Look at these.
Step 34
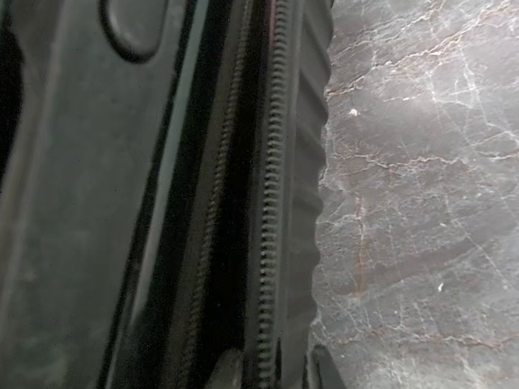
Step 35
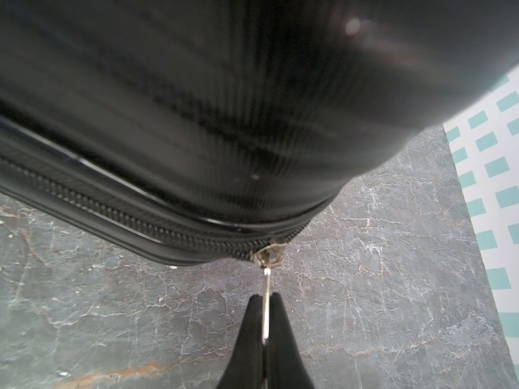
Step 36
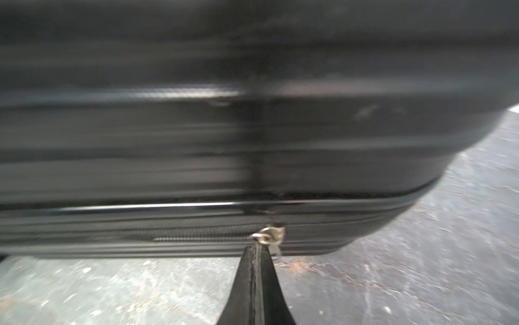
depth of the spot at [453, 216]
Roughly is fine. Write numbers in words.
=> two hundred one millimetres
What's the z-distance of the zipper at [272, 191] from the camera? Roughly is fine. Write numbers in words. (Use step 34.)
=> eighty-seven millimetres
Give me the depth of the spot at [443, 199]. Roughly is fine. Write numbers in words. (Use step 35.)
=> three hundred sixty millimetres
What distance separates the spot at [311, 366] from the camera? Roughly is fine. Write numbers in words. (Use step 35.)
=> one hundred seventy-six millimetres
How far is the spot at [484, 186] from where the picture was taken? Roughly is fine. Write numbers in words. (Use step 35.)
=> four hundred five millimetres
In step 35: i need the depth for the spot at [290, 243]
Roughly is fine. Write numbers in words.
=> two hundred eleven millimetres
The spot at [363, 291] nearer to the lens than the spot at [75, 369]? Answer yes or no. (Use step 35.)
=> no
